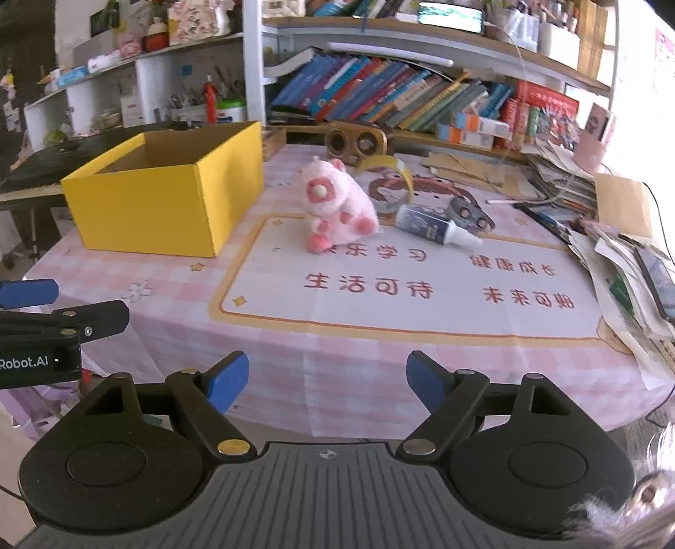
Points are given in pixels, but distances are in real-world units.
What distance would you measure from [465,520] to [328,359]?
0.231m

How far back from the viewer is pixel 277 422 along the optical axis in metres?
0.328

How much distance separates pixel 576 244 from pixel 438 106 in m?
0.497

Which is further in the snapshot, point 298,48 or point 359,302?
point 298,48

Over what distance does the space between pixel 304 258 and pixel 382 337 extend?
0.135 metres

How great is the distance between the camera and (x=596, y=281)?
0.323 metres

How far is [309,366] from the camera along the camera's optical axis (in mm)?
271

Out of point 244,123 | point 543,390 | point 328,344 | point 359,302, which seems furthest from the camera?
point 244,123

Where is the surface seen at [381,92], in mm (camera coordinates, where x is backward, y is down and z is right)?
(-685, -474, 138)

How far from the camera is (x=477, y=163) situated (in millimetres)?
639

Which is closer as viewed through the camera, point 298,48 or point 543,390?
point 543,390

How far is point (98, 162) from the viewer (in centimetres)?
36.3

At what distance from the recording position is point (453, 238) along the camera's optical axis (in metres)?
0.375

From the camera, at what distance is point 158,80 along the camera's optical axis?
770mm

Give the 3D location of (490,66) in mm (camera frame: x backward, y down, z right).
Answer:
(-642, -600, 462)

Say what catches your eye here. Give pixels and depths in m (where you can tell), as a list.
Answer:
- open yellow cardboard box (169, 203): 0.310 m
- pink checked tablecloth (169, 313): 0.288 m
- wooden speaker (357, 142): 0.560 m
- grey clip (471, 213): 0.375 m
- tape roll (392, 173)
- small glue bottle (435, 226): 0.376 m

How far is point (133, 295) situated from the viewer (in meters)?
0.305

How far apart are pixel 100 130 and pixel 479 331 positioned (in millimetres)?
1310
